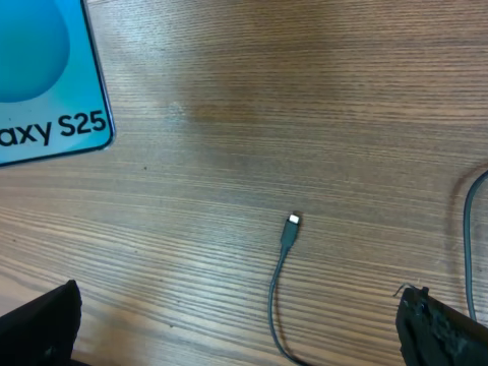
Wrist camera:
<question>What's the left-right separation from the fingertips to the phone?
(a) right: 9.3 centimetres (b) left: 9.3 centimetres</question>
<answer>b</answer>
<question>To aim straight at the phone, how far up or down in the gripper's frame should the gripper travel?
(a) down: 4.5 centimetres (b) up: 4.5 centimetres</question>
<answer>b</answer>
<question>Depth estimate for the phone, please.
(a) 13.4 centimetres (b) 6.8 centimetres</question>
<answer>a</answer>
